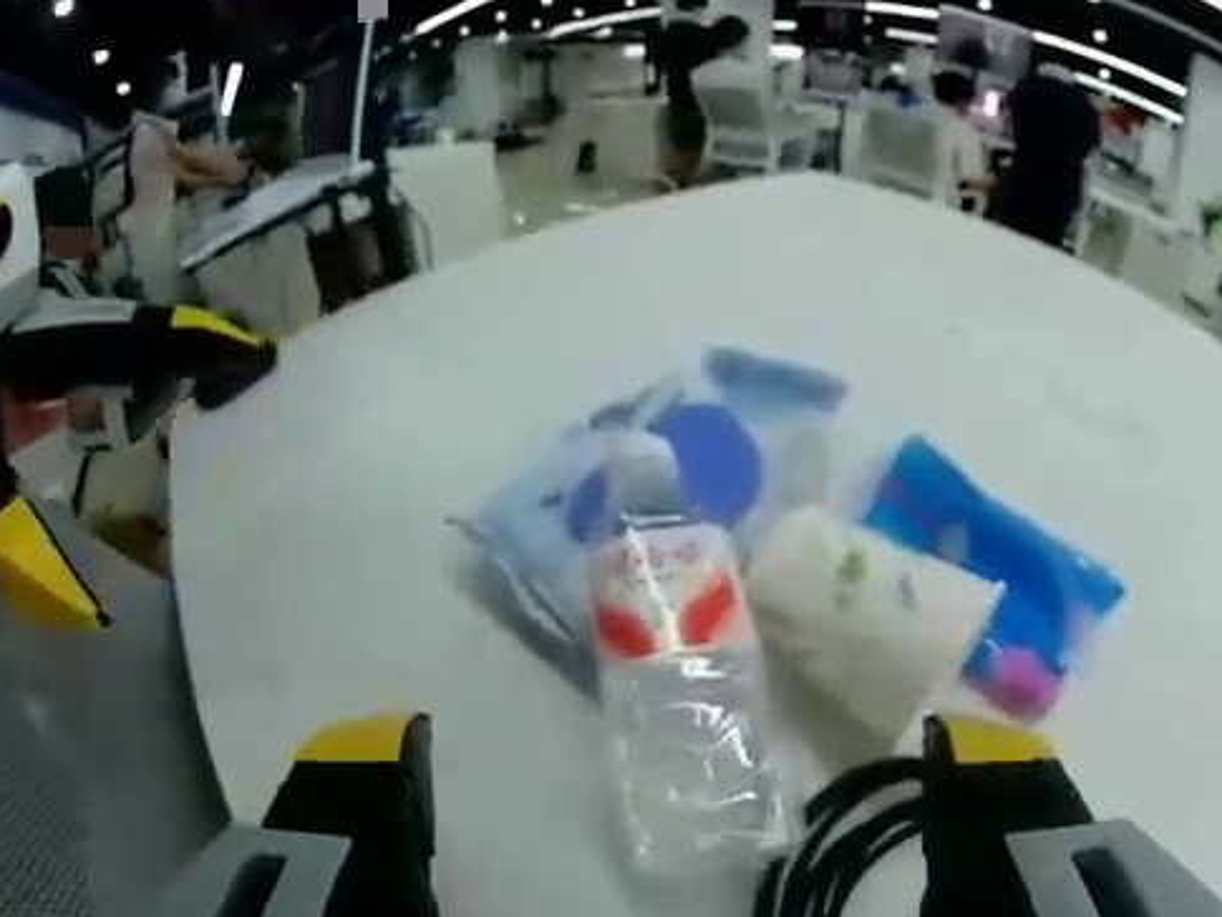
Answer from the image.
the bottle grip opening (m): 0.048
the bottle seen at 706,802 distance from the blue packet seen at 930,510 (m): 0.163
the blue packet seen at 930,510 distance from lens (m): 0.225
